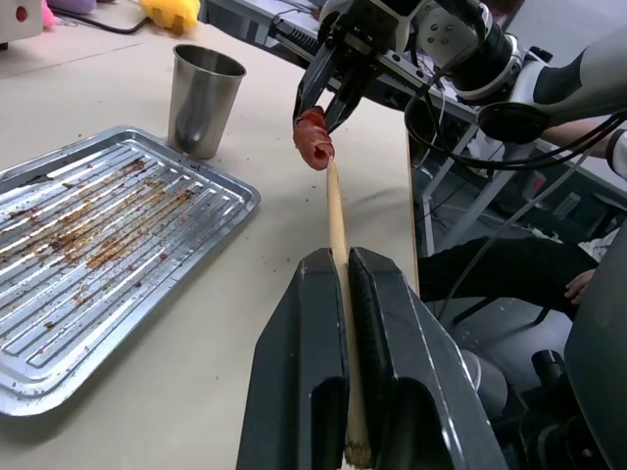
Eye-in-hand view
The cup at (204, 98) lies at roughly 13 inches from the camera.
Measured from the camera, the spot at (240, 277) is 11 inches away.
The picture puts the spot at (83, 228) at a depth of 10 inches.
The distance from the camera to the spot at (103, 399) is 7 inches.
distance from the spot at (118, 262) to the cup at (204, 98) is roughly 6 inches
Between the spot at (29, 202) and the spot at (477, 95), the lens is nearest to the spot at (29, 202).
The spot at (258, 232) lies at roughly 12 inches from the camera.
